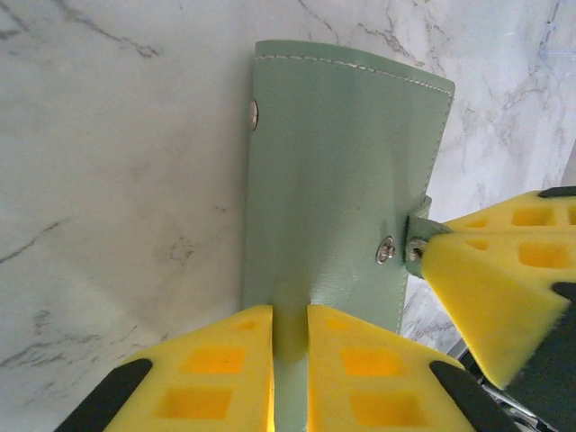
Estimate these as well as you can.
depth to point [131, 152] - 7 cm
distance camera to point [321, 155] - 8 cm
straight-line distance point [466, 351] to the round metal stud @ [254, 113] - 35 cm
closer one (point [199, 241], point [98, 146]) - point [98, 146]
distance point [227, 320] to point [199, 241] - 2 cm
